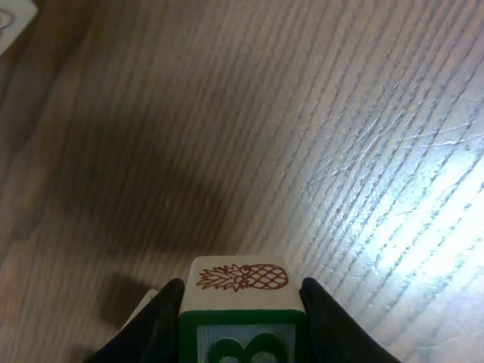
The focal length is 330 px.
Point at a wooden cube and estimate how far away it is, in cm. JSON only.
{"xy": [243, 319], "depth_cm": 7.4}
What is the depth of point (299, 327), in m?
0.074
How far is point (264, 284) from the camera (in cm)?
8.5
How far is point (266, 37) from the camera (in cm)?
12.3
